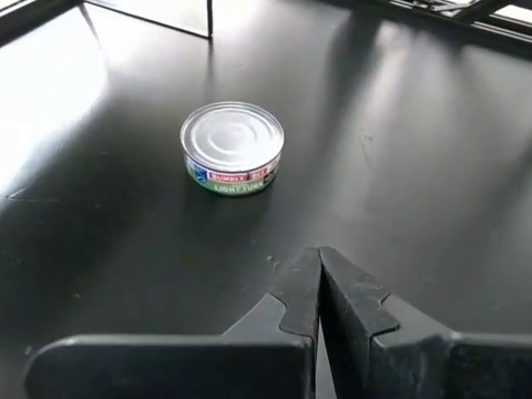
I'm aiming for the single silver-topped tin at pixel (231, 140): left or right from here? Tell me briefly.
left
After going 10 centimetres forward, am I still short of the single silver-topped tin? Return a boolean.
true
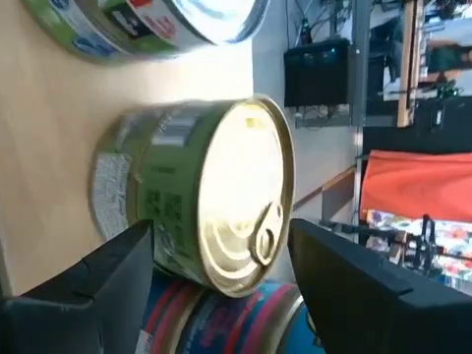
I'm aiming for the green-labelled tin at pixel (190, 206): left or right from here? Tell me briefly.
left
